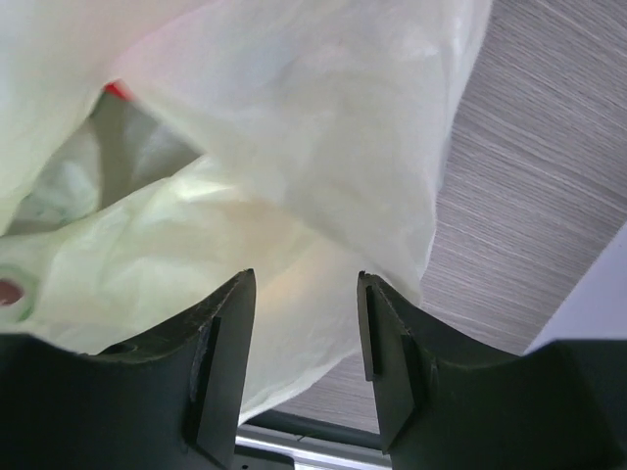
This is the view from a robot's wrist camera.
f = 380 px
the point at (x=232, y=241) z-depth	257 mm.
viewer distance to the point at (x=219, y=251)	255 mm.
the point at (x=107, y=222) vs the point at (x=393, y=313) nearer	The point at (x=393, y=313).
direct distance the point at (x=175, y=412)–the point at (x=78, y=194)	215 mm.
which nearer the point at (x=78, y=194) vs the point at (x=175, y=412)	The point at (x=175, y=412).
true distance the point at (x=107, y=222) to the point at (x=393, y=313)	205 mm.
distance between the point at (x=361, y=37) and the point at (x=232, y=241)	152 mm.
